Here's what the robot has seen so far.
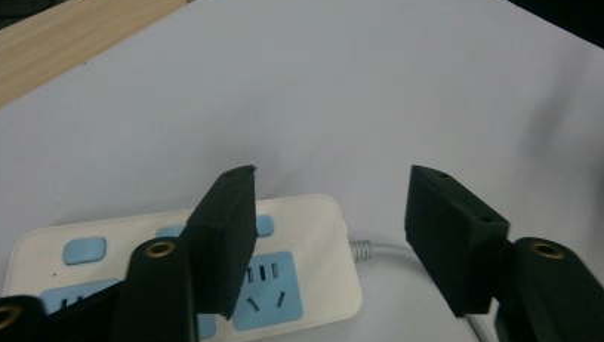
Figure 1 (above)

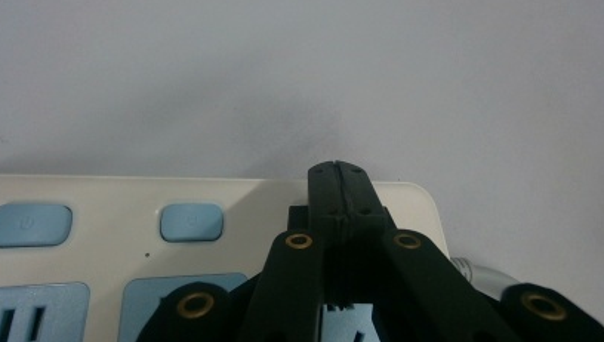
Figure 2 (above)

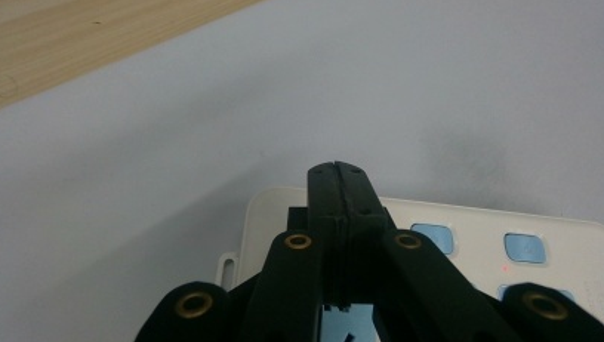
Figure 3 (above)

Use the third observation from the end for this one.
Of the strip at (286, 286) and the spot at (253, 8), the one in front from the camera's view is the strip at (286, 286).
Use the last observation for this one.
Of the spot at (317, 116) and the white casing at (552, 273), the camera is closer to the white casing at (552, 273).
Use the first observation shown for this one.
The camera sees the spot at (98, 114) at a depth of 23 cm.
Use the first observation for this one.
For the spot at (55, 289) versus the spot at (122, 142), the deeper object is the spot at (122, 142).
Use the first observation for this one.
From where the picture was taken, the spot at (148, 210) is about 20 cm away.
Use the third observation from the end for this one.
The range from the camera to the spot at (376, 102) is 28 cm.
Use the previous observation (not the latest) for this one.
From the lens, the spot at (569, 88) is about 24 cm away.
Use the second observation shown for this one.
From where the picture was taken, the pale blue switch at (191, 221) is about 10 cm away.
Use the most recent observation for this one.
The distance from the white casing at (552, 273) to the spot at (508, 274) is 2 cm.
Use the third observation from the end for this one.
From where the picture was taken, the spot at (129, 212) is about 20 cm away.
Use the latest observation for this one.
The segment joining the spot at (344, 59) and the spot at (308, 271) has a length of 16 cm.
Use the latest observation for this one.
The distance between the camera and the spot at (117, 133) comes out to 16 cm.
